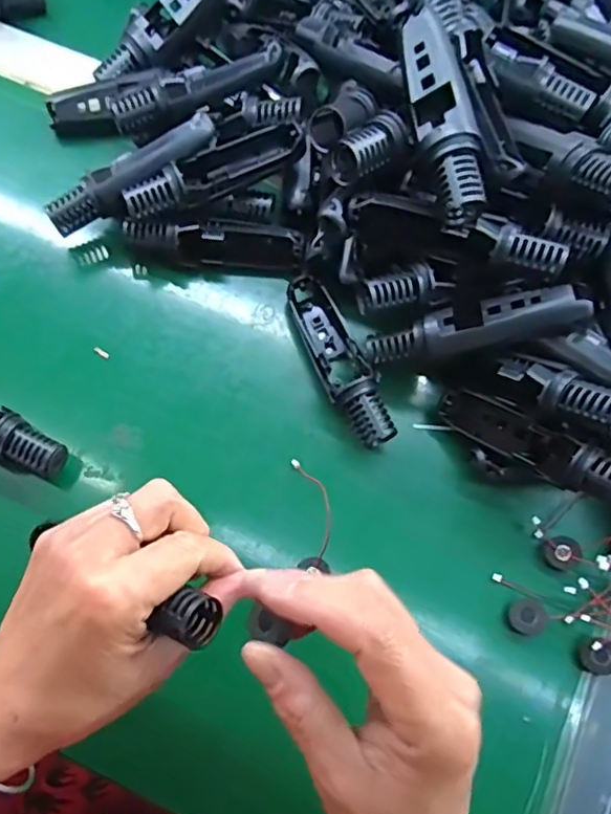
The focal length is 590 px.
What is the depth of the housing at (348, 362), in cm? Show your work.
Edge pixels: (291, 282), (385, 442)
Real span ≈ 12.0 cm
Apparent span = sqrt((385 - 291)^2 + (442 - 282)^2) = 186 px
Depth = focal length * real span / apparent span = 590 * 12.0 / 186 = 38.1 cm
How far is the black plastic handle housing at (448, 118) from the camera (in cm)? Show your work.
Edge pixels: (412, 13), (472, 225)
Real span ≈ 12.1 cm
Apparent span = sqrt((472 - 412)^2 + (225 - 13)^2) = 220 px
Depth = focal length * real span / apparent span = 590 * 12.1 / 220 = 32.5 cm
